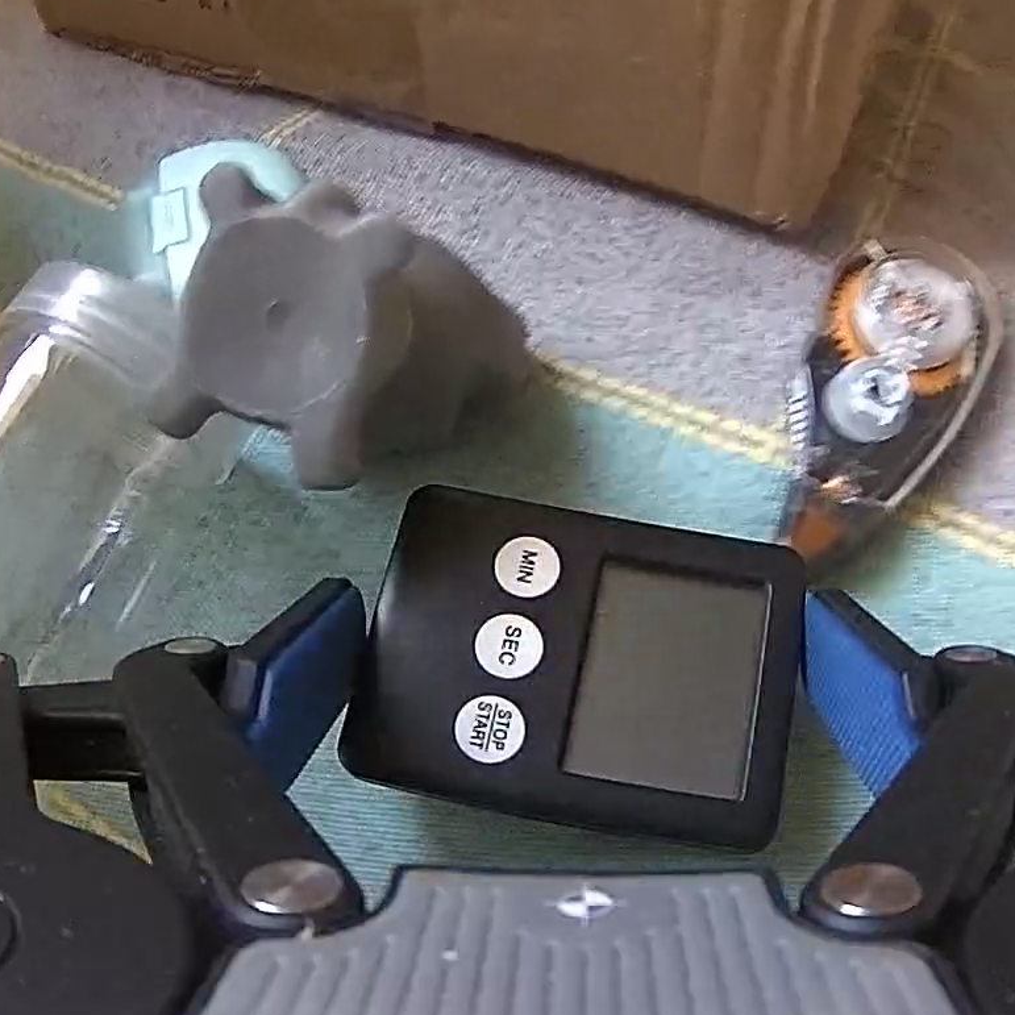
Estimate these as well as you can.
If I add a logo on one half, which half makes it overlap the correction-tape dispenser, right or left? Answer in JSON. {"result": "right"}
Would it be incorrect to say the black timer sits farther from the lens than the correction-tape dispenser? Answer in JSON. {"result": "yes"}
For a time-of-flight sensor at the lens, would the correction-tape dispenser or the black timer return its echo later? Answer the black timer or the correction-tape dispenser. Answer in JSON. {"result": "the correction-tape dispenser"}
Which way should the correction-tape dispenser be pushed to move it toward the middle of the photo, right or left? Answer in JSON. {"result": "left"}
